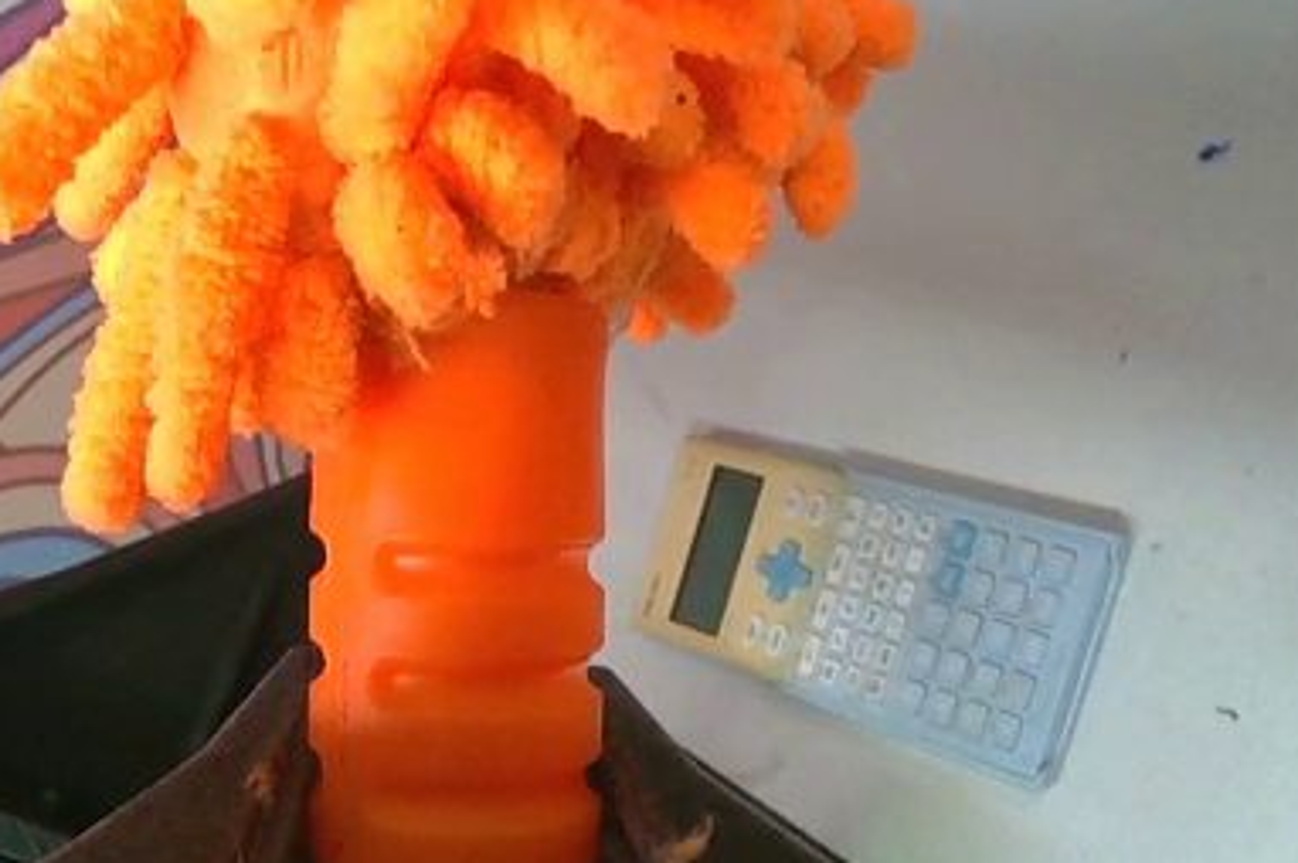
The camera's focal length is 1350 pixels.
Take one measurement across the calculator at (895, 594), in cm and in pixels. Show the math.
Physical size ≈ 15.8 cm
Edge pixels: (662, 523), (1094, 656)
Apparent size = √((1094 − 662)² + (656 − 523)²) = 452 px
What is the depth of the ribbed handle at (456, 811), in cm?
10.6
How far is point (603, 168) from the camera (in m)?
0.098
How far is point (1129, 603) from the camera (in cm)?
40.0
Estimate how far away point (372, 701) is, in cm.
10.4
